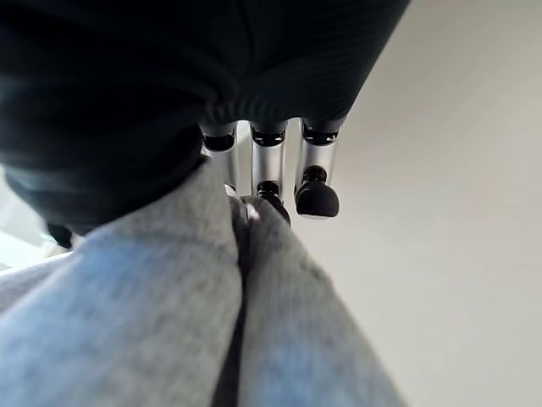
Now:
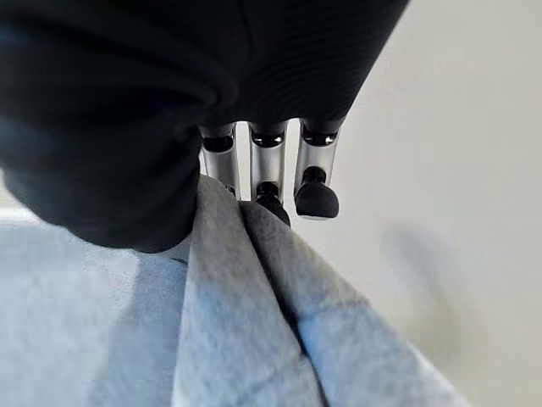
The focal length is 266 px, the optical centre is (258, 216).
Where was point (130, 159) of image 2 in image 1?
on the gripper
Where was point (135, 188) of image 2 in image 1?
on the gripper
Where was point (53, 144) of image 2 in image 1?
on the gripper
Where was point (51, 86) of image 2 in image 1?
on the gripper
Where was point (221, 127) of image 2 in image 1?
on the gripper
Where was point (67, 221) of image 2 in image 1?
on the gripper
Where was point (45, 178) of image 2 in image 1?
on the gripper
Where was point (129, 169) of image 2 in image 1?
on the gripper
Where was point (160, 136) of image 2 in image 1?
on the gripper
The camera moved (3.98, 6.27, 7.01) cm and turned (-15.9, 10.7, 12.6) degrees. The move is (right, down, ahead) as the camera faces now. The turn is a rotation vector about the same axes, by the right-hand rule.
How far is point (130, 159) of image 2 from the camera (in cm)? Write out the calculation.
Same point in image 1: it moves with the camera, so can't triangulate
Depth ≈ 6.1 cm
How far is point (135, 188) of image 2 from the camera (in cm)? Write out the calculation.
Same point in image 1: it moves with the camera, so can't triangulate
Depth ≈ 7.0 cm
